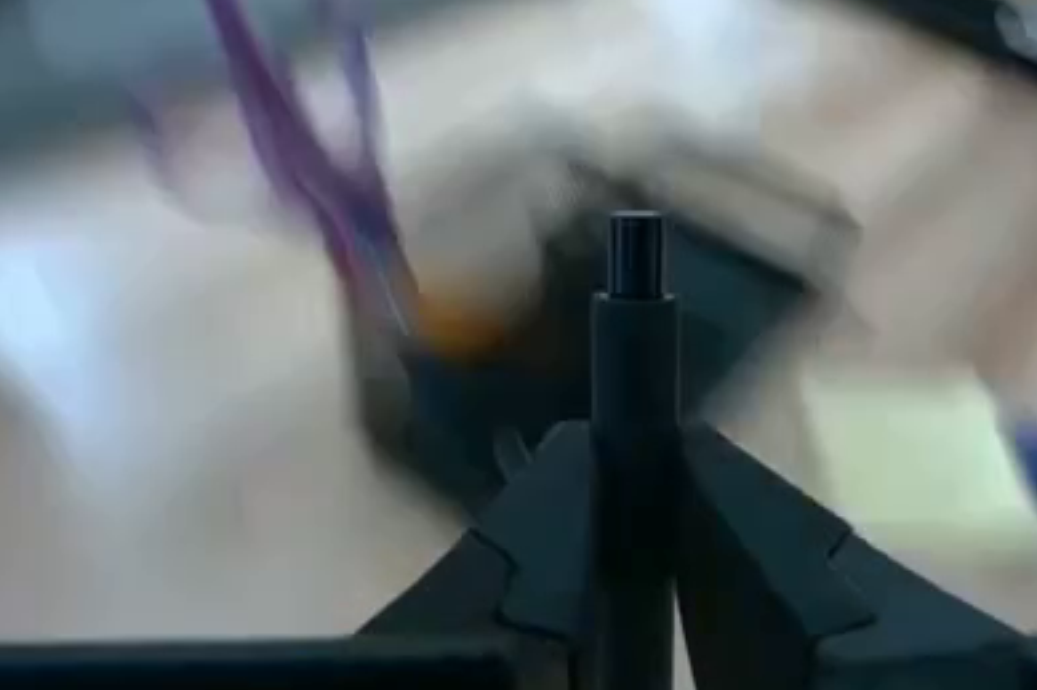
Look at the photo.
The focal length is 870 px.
1. the yellow sticky note at [923, 480], width
Reply in plain English.
The physical width of the yellow sticky note at [923, 480] comes out to 7.9cm.
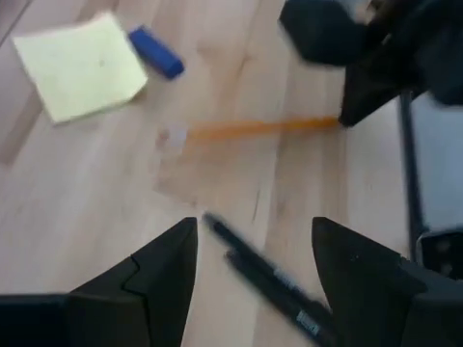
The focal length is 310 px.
2. the yellow note at [84, 68], width
Reply in plain English.
The physical width of the yellow note at [84, 68] comes out to 7.5cm.
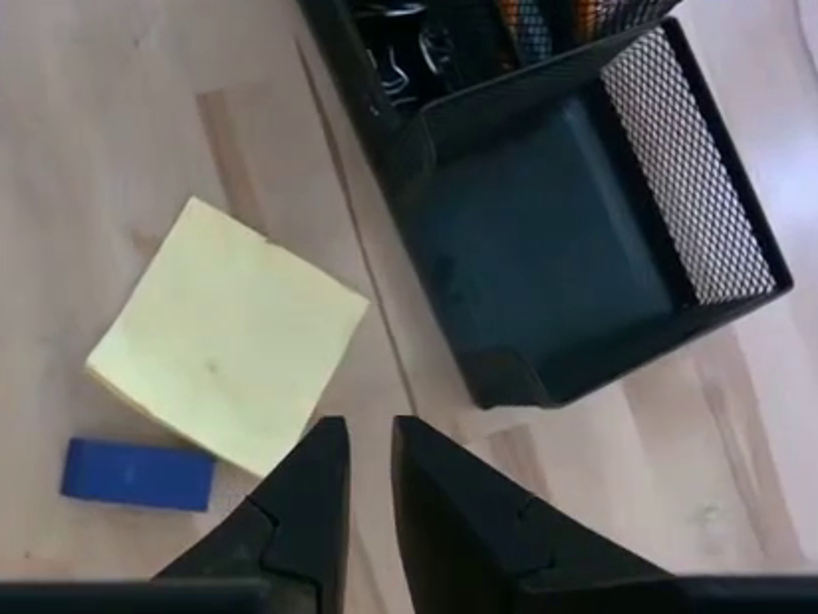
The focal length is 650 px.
3. the small blue block at [128, 473], width
Reply in plain English.
The physical width of the small blue block at [128, 473] comes out to 1.9cm.
